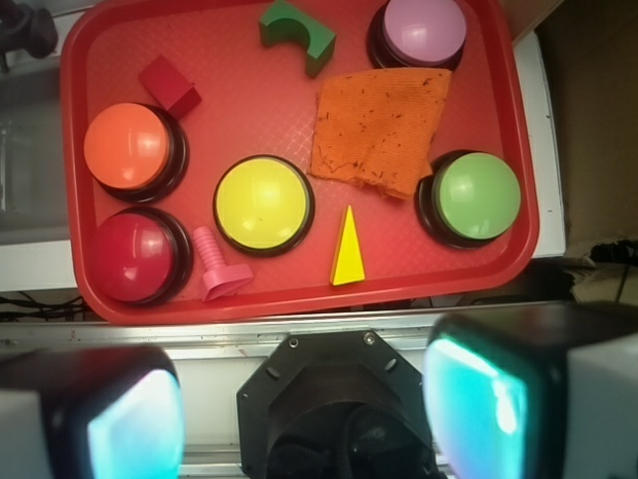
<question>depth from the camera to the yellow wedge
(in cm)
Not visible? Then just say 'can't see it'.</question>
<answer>27.8 centimetres</answer>
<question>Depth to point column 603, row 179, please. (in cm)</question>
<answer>28.4 centimetres</answer>
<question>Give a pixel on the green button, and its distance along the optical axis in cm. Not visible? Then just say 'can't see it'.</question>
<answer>column 474, row 195, 27.4 centimetres</answer>
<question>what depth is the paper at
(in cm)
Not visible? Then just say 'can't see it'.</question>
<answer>can't see it</answer>
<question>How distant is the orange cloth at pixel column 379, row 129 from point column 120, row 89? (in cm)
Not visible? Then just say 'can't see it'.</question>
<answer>22.9 centimetres</answer>
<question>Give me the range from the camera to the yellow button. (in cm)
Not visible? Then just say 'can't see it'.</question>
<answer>26.5 centimetres</answer>
